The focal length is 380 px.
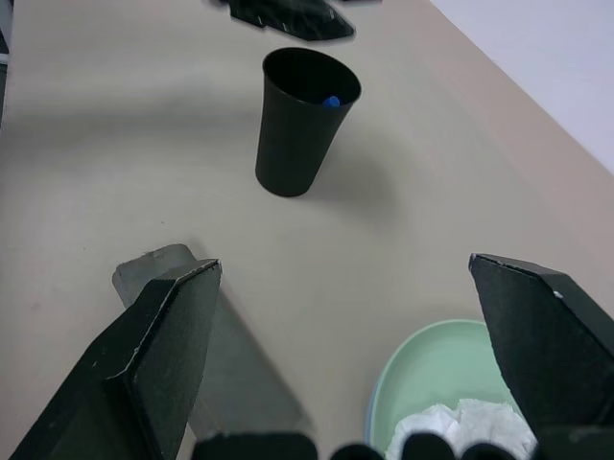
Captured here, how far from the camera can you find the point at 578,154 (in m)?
0.572

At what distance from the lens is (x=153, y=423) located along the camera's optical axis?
2.53 inches

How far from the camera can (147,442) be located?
64 mm

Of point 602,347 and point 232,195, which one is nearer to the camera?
point 602,347

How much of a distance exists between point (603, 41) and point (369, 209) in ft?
1.634

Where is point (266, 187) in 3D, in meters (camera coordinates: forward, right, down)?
(0.358, -0.033, -0.042)

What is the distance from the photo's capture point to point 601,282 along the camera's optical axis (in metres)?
0.414

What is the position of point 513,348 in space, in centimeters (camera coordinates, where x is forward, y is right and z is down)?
(8.3, 4.7, 2.6)

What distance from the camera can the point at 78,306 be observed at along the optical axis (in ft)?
0.839

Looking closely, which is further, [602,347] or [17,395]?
[17,395]

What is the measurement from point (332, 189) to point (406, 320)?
147mm

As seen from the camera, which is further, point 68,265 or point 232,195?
point 232,195

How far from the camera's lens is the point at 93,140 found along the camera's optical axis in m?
0.342

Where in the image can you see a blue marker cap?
(331, 101)

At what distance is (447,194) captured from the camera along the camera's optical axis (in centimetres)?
43.1

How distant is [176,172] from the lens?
0.342 meters

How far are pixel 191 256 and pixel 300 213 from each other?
11.7 cm

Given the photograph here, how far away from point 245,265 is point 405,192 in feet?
0.669
